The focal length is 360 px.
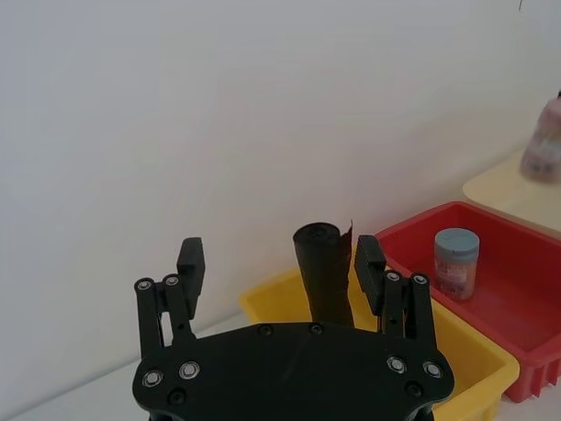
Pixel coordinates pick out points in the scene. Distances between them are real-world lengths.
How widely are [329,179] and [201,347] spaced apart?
1.266 ft

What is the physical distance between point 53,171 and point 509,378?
1.381 ft

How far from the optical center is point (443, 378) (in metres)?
0.107

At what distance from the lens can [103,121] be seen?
0.334 m

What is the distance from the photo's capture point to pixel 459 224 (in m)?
0.533

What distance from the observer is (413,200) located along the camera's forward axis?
1.887 feet

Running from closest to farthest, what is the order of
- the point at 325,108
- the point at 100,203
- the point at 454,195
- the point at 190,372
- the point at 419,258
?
the point at 190,372 < the point at 100,203 < the point at 325,108 < the point at 419,258 < the point at 454,195

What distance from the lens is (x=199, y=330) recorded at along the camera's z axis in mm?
479

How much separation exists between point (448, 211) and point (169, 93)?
1.339 feet

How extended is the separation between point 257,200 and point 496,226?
316 millimetres

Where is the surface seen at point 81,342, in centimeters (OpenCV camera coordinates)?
(-22.5, 14.9, 40.7)

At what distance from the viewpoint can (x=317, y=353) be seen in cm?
11.5

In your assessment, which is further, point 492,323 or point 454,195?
point 454,195

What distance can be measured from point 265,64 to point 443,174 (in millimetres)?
363

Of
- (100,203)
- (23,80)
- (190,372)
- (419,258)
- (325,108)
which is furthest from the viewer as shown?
(419,258)

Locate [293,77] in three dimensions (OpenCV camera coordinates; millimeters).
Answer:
(14, -150, 405)

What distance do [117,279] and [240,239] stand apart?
147mm

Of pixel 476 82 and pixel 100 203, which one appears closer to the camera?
pixel 100 203

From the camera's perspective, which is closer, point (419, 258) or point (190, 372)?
point (190, 372)

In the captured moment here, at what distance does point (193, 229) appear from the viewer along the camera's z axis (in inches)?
16.38

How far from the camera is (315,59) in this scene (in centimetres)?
40.9

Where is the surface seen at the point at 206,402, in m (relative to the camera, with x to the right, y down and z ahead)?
(-0.021, 0.054, 0.102)

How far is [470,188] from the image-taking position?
57.6cm
